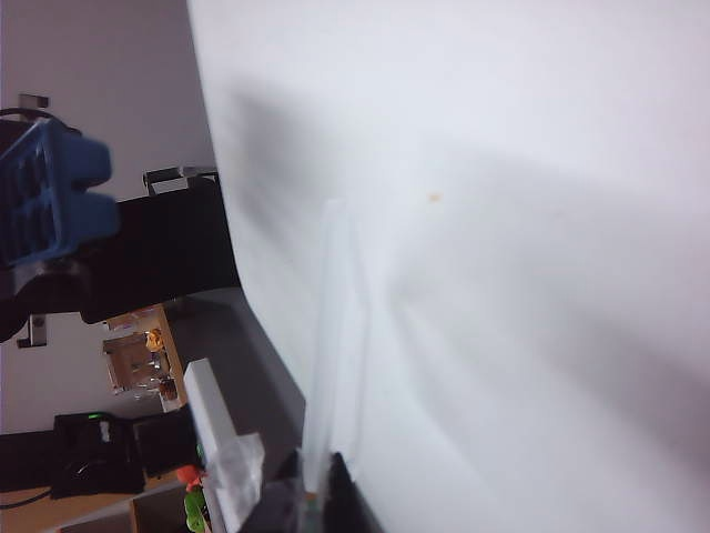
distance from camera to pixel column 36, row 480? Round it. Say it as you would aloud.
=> Fifty centimetres
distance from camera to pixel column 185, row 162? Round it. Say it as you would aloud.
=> Three hundred twenty-seven centimetres
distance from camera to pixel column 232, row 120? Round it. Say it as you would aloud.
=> Forty-four centimetres
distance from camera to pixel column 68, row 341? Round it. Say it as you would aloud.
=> Two hundred sixty-five centimetres
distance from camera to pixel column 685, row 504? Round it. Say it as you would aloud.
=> Twelve centimetres
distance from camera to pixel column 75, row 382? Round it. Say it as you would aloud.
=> Two hundred seventy centimetres
